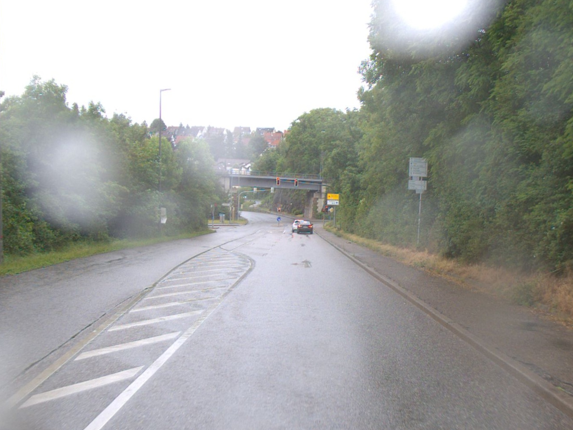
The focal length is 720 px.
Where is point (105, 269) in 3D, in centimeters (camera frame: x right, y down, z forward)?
(-549, 158, 2209)

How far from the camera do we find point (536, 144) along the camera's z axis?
14103 millimetres

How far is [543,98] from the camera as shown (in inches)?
534

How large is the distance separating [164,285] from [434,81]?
12.2 meters

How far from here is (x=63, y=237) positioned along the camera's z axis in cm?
3122

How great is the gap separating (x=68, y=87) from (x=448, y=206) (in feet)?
60.7

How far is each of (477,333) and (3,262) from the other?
1636cm

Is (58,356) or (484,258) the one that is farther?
(484,258)

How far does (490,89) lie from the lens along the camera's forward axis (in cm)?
1980

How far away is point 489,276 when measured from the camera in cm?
1786

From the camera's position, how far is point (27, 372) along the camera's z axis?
7397 mm

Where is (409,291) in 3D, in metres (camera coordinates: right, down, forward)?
(2.56, 1.53, 14.92)

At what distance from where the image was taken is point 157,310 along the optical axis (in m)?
12.6

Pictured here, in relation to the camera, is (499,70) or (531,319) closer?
(531,319)

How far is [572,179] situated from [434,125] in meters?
16.9

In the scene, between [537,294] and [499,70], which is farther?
[499,70]

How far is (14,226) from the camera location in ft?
79.6

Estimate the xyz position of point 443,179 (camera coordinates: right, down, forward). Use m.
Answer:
(5.12, -1.10, 23.28)

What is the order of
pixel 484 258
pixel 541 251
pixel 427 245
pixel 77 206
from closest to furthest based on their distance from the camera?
pixel 541 251
pixel 484 258
pixel 427 245
pixel 77 206

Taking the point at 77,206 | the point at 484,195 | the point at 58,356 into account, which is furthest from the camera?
the point at 77,206

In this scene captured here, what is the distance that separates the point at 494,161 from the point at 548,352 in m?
10.5

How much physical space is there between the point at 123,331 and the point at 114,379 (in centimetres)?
312

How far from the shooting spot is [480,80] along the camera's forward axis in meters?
18.6
